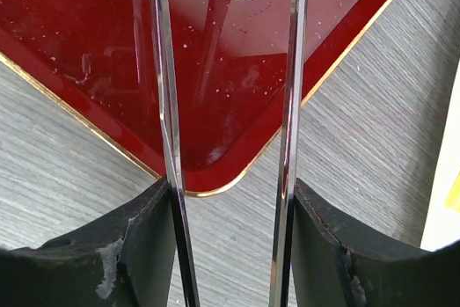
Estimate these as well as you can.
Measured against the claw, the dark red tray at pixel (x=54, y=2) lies left.
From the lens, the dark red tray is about 6.2 in away.
